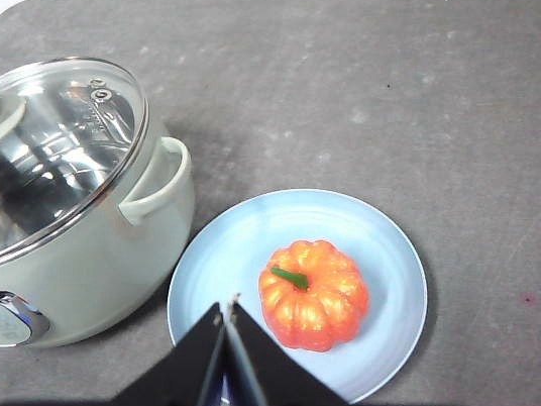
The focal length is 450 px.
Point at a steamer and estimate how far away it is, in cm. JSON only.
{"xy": [87, 258], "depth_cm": 32.2}
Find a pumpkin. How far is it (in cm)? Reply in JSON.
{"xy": [315, 293], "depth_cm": 31.2}
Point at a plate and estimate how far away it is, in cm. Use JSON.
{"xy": [390, 278], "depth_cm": 35.9}
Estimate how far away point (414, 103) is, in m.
0.475
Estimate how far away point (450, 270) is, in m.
0.356
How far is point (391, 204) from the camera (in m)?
0.408
